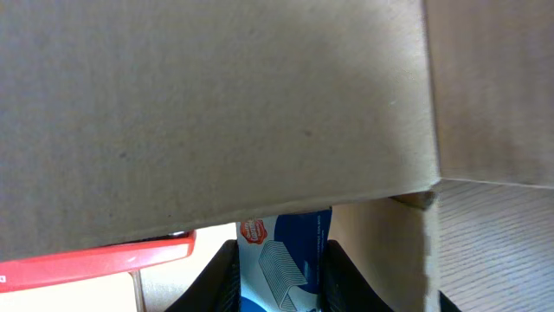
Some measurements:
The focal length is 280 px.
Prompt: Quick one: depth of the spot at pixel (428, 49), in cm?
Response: I'd estimate 6.2 cm.

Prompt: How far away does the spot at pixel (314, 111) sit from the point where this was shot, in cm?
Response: Maybe 5.7 cm.

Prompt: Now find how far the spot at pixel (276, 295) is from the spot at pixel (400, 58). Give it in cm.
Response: About 7.3 cm.

